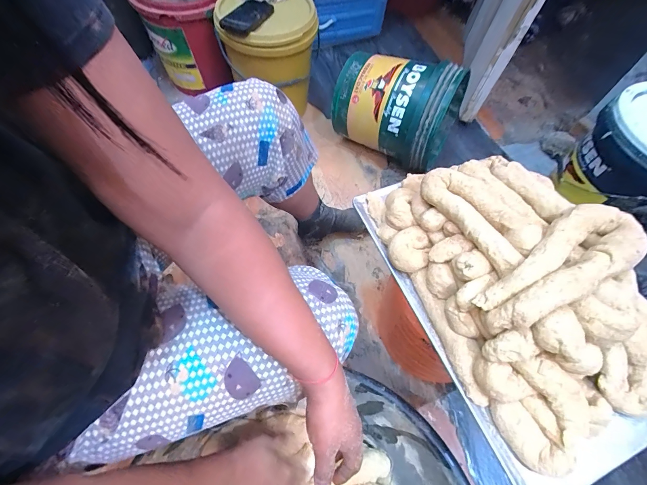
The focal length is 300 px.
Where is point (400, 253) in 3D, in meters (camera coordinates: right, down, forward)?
(0.111, 0.016, 0.434)

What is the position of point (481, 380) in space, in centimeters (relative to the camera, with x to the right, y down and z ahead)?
(18.3, 16.0, 34.8)

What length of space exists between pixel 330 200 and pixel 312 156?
1.195ft

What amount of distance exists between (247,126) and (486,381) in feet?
1.471

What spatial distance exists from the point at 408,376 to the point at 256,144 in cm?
58.7

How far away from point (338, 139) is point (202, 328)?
35.64 inches

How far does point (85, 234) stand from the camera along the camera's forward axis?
0.233 metres

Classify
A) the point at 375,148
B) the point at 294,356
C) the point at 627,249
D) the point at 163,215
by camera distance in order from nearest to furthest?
the point at 163,215
the point at 294,356
the point at 627,249
the point at 375,148

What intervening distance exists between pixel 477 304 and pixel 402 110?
0.646 metres

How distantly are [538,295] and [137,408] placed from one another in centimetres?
43.0

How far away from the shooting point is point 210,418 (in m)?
0.333

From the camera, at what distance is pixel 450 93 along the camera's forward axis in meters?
0.804

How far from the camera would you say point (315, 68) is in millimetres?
1249

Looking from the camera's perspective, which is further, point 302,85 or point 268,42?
point 302,85

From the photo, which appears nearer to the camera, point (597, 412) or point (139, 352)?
point (139, 352)

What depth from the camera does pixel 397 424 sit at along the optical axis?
52.7 cm

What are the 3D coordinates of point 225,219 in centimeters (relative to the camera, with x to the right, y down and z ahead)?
(-8.8, -2.1, 26.8)

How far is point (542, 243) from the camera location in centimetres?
34.9

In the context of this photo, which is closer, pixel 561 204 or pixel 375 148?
pixel 561 204

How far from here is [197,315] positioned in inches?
13.64

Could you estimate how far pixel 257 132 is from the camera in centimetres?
43.9

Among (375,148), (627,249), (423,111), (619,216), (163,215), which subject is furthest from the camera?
(375,148)

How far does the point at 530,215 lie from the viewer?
39.2cm
